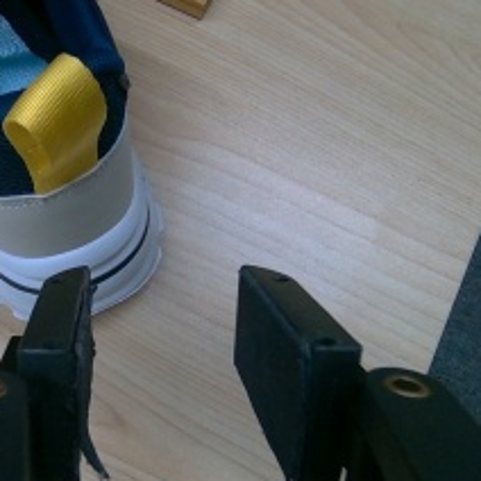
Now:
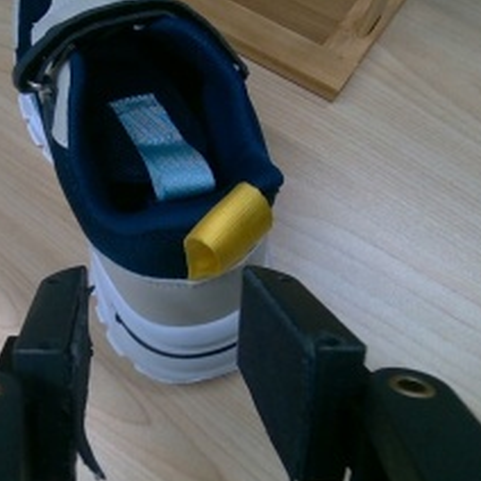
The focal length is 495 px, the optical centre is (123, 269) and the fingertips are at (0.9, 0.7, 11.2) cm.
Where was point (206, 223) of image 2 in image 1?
[22, 101]
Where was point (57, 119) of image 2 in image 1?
out of view
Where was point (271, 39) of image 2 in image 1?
out of view
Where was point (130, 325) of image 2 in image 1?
out of view
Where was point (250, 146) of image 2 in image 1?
[94, 41]
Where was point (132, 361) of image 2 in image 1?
[10, 308]
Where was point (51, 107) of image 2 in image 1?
out of view
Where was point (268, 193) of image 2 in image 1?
[103, 77]
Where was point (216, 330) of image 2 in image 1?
[89, 254]
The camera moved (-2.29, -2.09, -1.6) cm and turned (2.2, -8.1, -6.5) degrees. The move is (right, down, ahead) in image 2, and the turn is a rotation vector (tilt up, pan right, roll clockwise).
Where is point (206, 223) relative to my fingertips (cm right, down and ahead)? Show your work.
Same point in image 1: (22, 101)
Lens distortion: small
Without the rotation = (22, 101) rotated by (-2.2, 8.1, 6.5) degrees = (112, 118)
Disparity in y = 118 - 223 = -105 px
Pixels from centre = 118 - 269 = -151 px
Depth = (focal length * move down - pixels from centre * move ahead) / disparity = (495 * (-2.09) - (-151) * (-1.6)) / (-105) = (-1034.55 - 241.6) / (-105) = -1276.15 / (-105) = 12.2 cm
Right of the camera = (x - centre x) * depth / focal length = (206 - 123) * 12.2 / 495 = 2.0 cm
Down from the camera = (y - centre y) * depth / focal length = (223 - 269) * 12.2 / 495 = -1.1 cm
Offset = (right, down, depth) - fingertips = (2.0, -1.1, 12.2) - (0.9, 0.7, 11.2) = (1.1, -1.8, 1.0) cm
Would the fingertips close on that exact spot? maybe
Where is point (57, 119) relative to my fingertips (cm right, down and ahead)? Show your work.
Same point in image 1: out of view, so can't triangulate
Depth by eye: about 17.0 cm
Right of the camera = (x - centre x) * depth / focal length = (57 - 123) * 17.0 / 495 = -2.3 cm
Down from the camera = (y - centre y) * depth / focal length = (119 - 269) * 17.0 / 495 = -5.2 cm
Offset = (right, down, depth) - fingertips = (-2.3, -5.2, 17.0) - (0.9, 0.7, 11.2) = (-3.2, -5.9, 5.8) cm
Would the fingertips close on that exact spot? no
